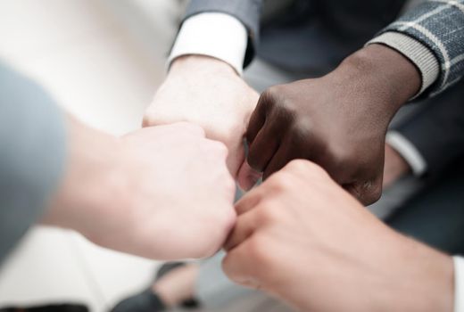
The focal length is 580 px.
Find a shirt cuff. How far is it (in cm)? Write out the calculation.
Position in the image: (212, 39)
Edges: (178, 36), (247, 41)
Apparent size = √((247 - 178)² + (41 - 36)²) = 69 px
Physical size ≈ 7.5 cm
Distance = focal length × physical size / apparent size = 580 × 7.5 / 69 = 63.0 cm
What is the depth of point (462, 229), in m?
0.711
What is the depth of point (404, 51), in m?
0.533
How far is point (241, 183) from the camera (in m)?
0.576
